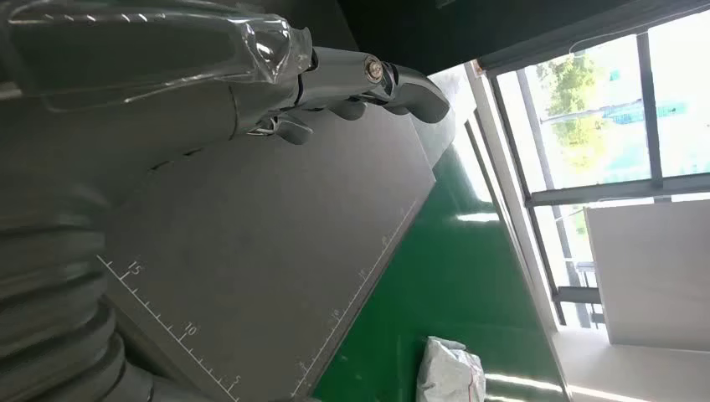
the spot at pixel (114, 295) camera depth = 177 mm.
